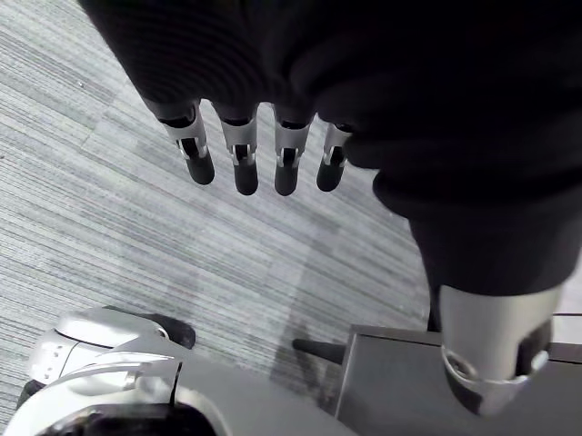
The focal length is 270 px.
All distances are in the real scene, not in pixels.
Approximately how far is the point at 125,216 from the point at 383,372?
1.847ft

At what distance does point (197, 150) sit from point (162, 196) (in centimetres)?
55.1

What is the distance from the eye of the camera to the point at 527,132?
37mm

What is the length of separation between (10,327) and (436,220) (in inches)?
26.87

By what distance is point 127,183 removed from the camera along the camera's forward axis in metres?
0.59

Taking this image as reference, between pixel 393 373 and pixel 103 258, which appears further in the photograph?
pixel 103 258

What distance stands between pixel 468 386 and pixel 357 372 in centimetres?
37.3

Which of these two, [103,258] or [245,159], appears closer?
[245,159]

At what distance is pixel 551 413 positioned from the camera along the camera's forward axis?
20.7 cm

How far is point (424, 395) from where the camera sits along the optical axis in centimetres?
30.4

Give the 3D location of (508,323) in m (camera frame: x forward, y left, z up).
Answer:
(0.052, -0.040, -0.018)

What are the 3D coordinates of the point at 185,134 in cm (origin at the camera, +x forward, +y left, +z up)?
(10.9, 4.5, 3.7)

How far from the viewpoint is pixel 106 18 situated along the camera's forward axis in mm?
46

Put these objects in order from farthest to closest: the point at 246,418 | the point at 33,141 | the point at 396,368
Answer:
1. the point at 33,141
2. the point at 396,368
3. the point at 246,418

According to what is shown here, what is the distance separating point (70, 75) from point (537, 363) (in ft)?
2.73

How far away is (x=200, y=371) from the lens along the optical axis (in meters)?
0.14

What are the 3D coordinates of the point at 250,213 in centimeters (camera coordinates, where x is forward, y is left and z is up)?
(68.9, 12.2, 3.6)

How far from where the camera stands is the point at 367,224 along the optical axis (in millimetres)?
844

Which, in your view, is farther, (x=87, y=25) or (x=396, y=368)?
(x=87, y=25)

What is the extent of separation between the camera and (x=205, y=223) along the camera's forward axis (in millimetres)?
638

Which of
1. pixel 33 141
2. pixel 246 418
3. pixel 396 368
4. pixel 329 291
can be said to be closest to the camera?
pixel 246 418

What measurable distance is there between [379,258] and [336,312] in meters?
0.22

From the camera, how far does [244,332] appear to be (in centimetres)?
62.2
